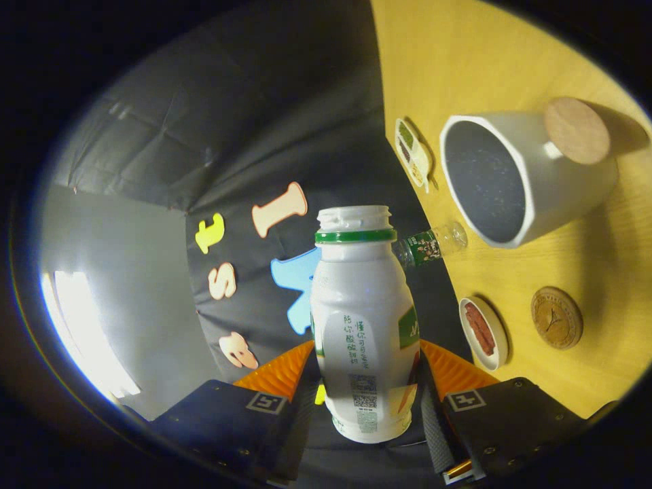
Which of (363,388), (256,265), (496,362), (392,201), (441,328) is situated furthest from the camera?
(256,265)

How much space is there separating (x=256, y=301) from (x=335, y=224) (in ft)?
3.093

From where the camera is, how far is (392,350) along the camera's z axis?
3.39 inches

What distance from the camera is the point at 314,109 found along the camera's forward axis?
710 millimetres

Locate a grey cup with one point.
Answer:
(526, 178)

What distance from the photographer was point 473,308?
1.004ft

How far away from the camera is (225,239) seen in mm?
1059

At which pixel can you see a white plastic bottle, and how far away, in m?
(363, 319), 0.086 m

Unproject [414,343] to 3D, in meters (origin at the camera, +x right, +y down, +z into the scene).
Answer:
(0.042, 0.057, 0.094)

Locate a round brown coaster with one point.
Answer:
(556, 317)

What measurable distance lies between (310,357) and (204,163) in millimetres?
1067

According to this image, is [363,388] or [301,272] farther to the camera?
[301,272]

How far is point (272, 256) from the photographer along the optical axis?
93.0 cm

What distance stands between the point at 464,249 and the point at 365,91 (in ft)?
2.405

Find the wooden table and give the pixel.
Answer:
(621,272)

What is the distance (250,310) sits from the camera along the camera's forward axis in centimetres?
94.0

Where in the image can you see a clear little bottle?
(432, 245)

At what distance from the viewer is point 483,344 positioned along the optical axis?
27.8 centimetres

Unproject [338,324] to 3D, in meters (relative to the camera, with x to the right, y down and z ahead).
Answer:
(0.004, 0.040, 0.091)

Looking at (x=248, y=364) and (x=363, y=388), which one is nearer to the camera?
(x=363, y=388)

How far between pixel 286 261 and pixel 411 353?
0.830 m

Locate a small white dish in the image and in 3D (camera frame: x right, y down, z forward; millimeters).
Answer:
(484, 333), at (256, 171, 272)

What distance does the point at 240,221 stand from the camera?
103.1 centimetres
